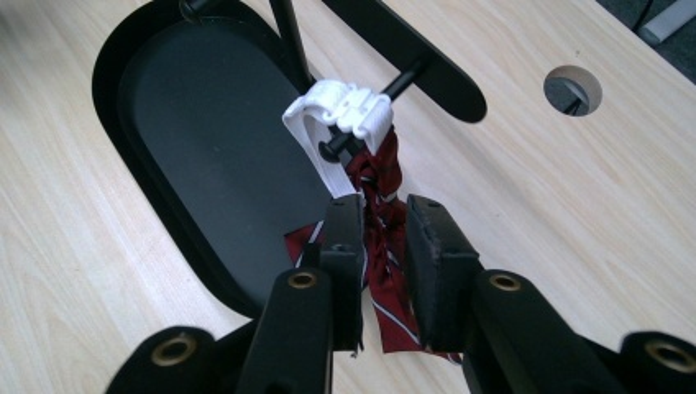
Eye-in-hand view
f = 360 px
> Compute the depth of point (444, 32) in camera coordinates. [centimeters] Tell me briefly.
Looking through the camera, point (444, 32) is about 32.3 centimeters away.
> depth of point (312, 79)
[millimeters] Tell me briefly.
The estimated depth of point (312, 79) from the camera is 275 millimeters.
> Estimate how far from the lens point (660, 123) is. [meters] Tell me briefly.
Point (660, 123) sits 0.298 meters from the camera.
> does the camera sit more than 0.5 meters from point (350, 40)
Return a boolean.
false
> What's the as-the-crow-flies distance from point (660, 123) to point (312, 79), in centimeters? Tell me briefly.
The segment joining point (660, 123) and point (312, 79) has a length of 29.3 centimeters.
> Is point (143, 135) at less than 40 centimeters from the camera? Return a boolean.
true
